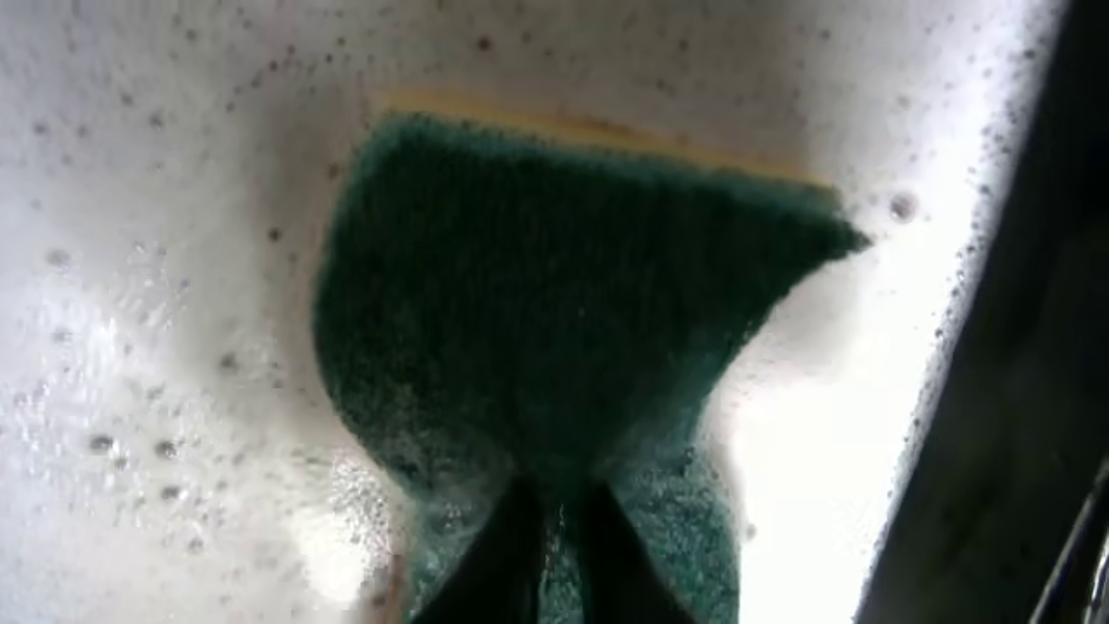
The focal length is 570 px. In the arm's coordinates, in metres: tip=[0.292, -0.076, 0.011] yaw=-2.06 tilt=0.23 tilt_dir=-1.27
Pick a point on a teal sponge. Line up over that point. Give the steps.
Teal sponge: pixel (555, 312)
Spot straight below the gripper: (552, 511)
Error right in the picture: about 0.001 m
Error up in the picture: about 0.034 m
Picture right, in the arm's axes = (cos(yaw), sin(yaw)) = (cos(-2.06), sin(-2.06)) = (-0.470, -0.883)
Picture up, in the arm's axes = (-sin(yaw), cos(yaw)) = (0.883, -0.470)
Move = error right * picture right + error up * picture up = 0.001 * (-0.470, -0.883) + 0.034 * (0.883, -0.470) = (0.030, -0.017) m
New position = tip + move = (0.292, -0.076) + (0.030, -0.017) = (0.322, -0.093) m
Distance to move = sqrt(0.030^2 + (-0.017)^2) = 0.034 m
Already lined up (within 0.02 m)? 0.034 >= 0.02, so no
